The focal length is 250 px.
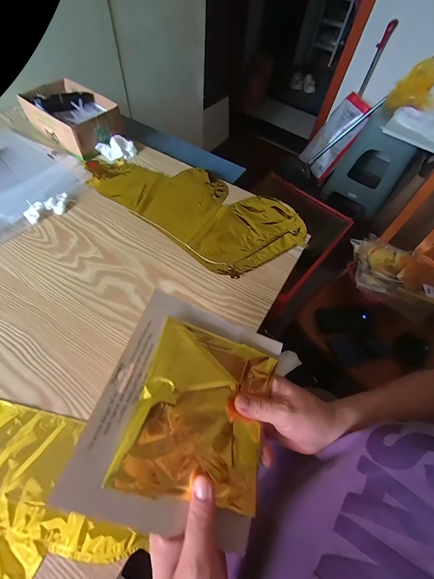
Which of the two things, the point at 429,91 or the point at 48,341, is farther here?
the point at 429,91

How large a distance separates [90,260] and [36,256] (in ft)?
0.297

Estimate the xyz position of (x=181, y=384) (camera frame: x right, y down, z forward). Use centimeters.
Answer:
(-3.3, 8.9, 23.6)

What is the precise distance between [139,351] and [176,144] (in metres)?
0.580

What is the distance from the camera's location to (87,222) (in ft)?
1.514

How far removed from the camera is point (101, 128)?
0.541 metres

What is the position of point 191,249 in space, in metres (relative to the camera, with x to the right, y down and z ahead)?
(-0.046, -0.071, 0.442)

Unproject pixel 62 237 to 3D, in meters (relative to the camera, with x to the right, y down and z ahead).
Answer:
(-0.273, -0.093, 0.441)

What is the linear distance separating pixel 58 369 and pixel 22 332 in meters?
0.081

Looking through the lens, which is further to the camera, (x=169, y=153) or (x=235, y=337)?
(x=169, y=153)

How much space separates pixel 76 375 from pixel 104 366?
0.117ft

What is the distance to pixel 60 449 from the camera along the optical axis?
0.912 feet

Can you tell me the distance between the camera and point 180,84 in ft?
3.595

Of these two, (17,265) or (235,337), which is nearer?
(235,337)

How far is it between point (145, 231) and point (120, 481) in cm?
37.4

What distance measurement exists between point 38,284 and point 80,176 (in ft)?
0.876

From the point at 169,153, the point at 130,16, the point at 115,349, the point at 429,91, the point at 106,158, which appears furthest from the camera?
the point at 429,91

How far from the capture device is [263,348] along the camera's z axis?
0.960 feet

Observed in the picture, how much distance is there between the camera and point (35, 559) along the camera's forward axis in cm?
23.8

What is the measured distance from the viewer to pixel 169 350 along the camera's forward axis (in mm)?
244

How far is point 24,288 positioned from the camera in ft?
1.265

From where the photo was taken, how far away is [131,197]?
1.660 ft

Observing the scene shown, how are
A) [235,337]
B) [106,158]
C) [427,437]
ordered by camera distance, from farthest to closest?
1. [106,158]
2. [235,337]
3. [427,437]
